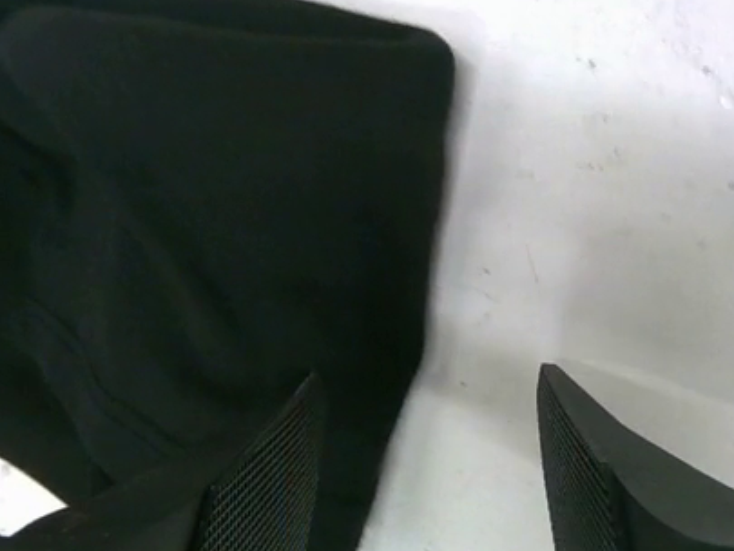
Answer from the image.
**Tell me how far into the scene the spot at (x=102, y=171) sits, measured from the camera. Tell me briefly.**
The camera is separated from the spot at (x=102, y=171) by 8.5 inches.

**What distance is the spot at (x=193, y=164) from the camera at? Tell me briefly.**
The spot at (x=193, y=164) appears at a camera distance of 7.9 inches.

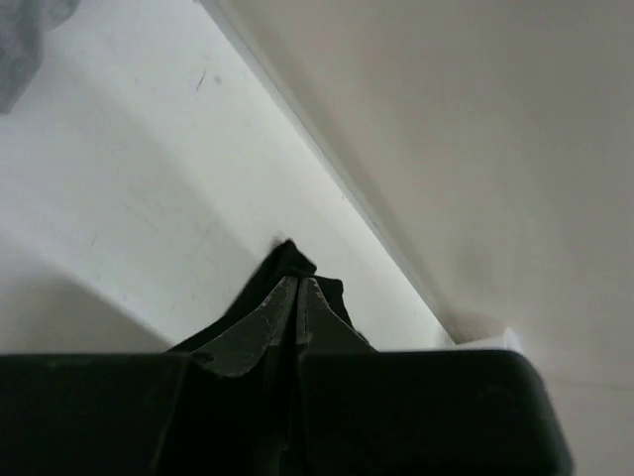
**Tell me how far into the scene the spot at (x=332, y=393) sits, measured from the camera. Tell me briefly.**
The camera is separated from the spot at (x=332, y=393) by 1.2 inches.

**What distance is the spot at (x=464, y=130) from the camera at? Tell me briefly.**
The spot at (x=464, y=130) appears at a camera distance of 15.6 inches.

